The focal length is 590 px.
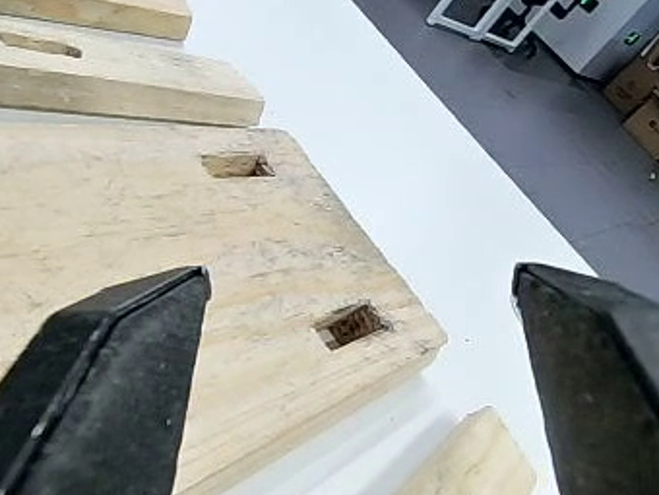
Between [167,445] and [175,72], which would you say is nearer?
[167,445]

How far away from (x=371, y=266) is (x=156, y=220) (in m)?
0.10

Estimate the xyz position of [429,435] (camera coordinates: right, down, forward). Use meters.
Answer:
(0.042, 0.079, 0.244)

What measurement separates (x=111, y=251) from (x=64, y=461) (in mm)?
139

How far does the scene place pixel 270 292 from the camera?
0.22m

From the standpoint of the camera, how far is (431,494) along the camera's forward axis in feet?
0.64

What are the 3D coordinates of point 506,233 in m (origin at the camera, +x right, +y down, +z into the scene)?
(0.128, -0.010, 0.417)

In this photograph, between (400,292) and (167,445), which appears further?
(400,292)

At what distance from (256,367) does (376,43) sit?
41.3 cm

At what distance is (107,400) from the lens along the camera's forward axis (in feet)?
0.23

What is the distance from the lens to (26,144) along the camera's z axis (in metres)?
0.20

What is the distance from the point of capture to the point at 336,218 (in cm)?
27.3

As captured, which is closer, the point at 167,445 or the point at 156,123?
the point at 167,445

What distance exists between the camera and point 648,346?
64 mm

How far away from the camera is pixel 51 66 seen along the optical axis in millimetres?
246

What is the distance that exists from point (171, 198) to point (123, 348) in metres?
0.16

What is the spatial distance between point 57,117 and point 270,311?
0.13 metres

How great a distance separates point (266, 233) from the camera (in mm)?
240

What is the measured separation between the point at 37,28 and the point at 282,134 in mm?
115

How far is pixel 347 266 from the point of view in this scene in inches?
9.97

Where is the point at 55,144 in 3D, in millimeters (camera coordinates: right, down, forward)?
(-94, -35, 209)
